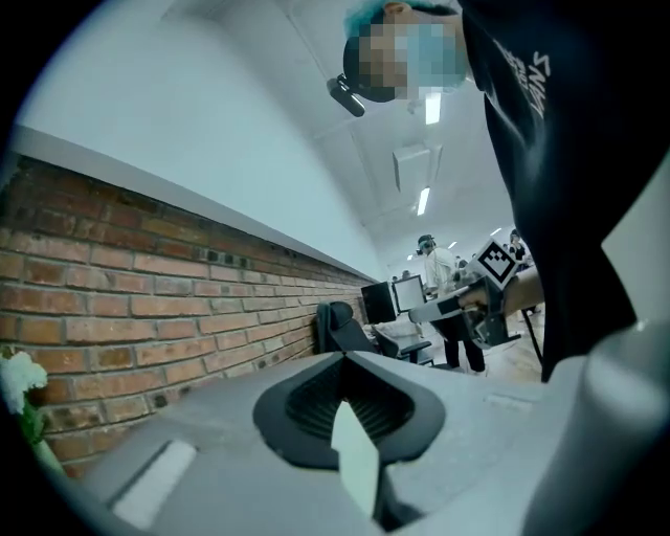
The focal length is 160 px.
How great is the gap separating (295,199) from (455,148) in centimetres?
273.0

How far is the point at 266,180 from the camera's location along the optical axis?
0.62m

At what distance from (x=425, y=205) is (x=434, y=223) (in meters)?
0.67

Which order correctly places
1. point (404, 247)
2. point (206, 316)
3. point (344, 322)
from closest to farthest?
point (206, 316)
point (344, 322)
point (404, 247)

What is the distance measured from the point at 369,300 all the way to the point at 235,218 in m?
1.62

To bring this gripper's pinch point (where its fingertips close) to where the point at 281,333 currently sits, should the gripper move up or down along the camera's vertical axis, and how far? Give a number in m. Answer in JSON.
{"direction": "down", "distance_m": 0.214}

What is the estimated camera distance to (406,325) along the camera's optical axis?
1577 millimetres

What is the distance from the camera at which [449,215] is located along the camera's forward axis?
344.5 centimetres

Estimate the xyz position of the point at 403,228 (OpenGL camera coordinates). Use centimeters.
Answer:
(173.4, 122.4, -402.6)

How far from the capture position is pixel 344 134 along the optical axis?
1.57 m

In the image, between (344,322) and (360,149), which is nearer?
(344,322)

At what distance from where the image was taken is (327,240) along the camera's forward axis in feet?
3.76

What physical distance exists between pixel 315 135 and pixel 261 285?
1.90 m

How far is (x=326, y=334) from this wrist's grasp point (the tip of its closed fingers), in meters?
0.75

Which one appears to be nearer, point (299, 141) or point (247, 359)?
point (247, 359)

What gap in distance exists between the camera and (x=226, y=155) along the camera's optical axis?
41.2 centimetres

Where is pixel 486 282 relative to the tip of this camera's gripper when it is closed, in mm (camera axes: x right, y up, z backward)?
(210, 41, -76)

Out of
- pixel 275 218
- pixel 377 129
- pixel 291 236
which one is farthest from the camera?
pixel 377 129

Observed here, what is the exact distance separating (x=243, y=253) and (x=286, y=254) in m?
0.30

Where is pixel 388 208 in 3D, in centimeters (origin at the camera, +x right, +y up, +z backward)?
(109.9, 144.7, -328.6)

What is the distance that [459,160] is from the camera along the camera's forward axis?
198.0cm

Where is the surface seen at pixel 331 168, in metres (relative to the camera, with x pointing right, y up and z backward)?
(-0.114, 1.525, -2.029)

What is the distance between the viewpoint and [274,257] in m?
0.79

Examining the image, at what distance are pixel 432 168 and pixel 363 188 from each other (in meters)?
1.23

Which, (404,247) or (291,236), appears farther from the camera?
(404,247)

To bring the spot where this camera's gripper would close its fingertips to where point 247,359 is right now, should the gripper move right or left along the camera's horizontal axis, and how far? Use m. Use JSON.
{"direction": "left", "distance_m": 0.329}

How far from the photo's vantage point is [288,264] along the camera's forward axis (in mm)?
878
